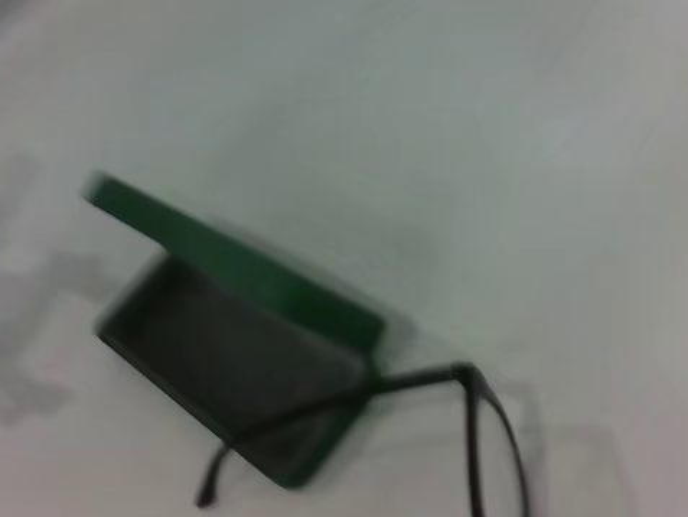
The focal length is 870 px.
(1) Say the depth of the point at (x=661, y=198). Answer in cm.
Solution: 38.0
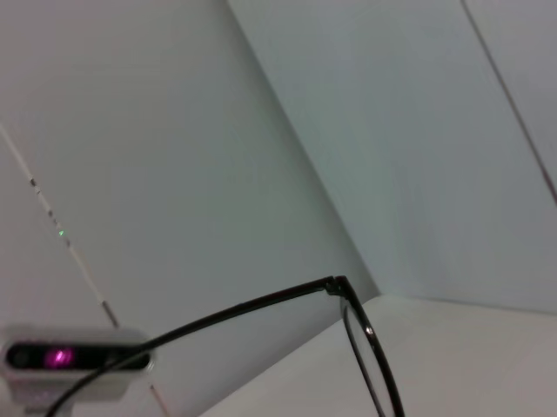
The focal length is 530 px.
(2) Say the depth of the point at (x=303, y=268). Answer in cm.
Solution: 79.7
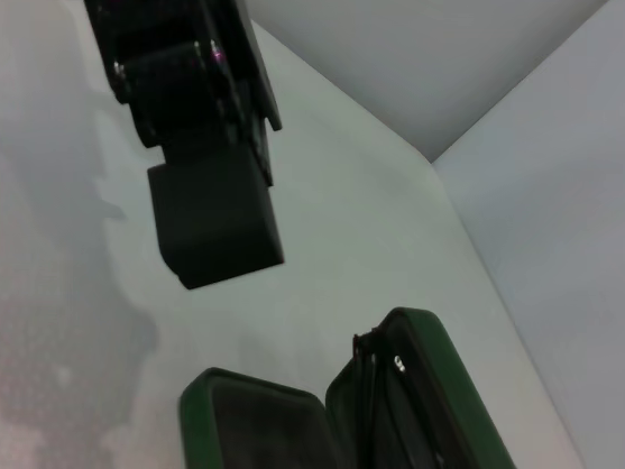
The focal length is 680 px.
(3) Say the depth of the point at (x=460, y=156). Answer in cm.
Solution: 72.5
